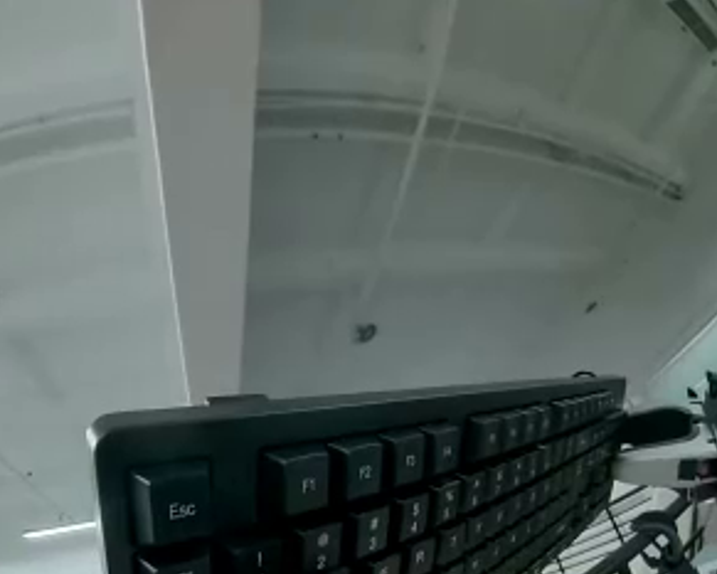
- keyboard (x, y): 304,540
- camera range to the spot at pixel 70,321: 2.30 metres.
- farther from camera (the spot at pixel 141,181 vs the spot at pixel 82,392): The spot at pixel 82,392.
